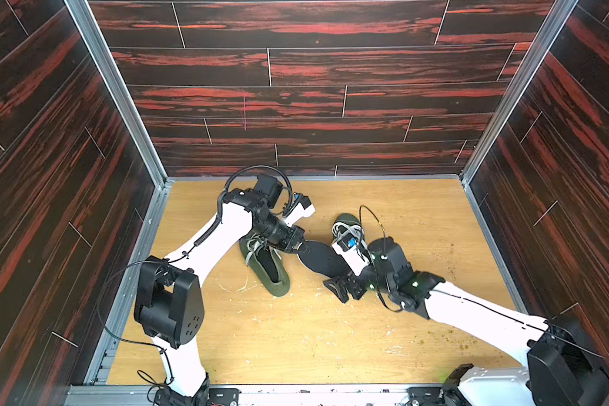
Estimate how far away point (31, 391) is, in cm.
66.1
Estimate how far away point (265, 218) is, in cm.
68.7
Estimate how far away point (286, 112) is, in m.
1.018
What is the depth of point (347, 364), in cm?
81.5
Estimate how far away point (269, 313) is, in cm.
89.7
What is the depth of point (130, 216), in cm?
106.7
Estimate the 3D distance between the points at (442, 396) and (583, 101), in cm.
76.2
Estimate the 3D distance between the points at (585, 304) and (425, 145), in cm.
63.5
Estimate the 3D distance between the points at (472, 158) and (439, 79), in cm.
37.2
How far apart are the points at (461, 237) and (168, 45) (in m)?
1.064
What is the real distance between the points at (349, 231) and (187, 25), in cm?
71.1
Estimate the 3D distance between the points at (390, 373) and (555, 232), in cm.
55.9
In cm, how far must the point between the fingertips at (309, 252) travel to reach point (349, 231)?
18.8
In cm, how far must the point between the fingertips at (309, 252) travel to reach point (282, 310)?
20.9
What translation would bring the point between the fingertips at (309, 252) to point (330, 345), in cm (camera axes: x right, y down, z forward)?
5.5, 25.0, 2.5
